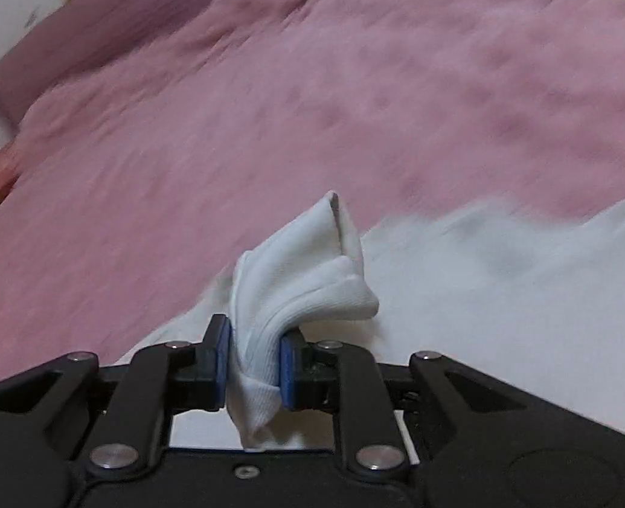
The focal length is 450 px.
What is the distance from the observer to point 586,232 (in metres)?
0.28

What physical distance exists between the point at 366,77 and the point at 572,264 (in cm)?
46.7

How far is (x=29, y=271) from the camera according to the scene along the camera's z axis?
2.367 feet

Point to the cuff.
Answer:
(299,278)

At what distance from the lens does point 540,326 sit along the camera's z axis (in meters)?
0.26

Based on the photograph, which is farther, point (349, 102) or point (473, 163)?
point (349, 102)

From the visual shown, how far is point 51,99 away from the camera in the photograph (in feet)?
4.83

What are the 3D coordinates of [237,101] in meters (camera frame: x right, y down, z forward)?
(-0.144, -0.301, 0.848)

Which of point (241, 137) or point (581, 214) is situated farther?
point (241, 137)

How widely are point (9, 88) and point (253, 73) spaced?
5.131 feet

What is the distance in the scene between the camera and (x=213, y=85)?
3.290 feet

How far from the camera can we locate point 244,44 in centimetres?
119.6

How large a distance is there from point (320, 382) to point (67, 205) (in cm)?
93.7

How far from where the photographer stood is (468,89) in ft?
1.63

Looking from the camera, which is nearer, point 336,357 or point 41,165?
point 336,357

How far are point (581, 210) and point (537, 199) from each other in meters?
0.04

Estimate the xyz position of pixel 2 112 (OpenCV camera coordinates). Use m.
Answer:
(-1.512, -0.697, 1.767)

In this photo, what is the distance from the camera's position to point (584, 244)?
0.919 feet

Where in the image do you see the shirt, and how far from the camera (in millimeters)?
[516, 290], 290 millimeters
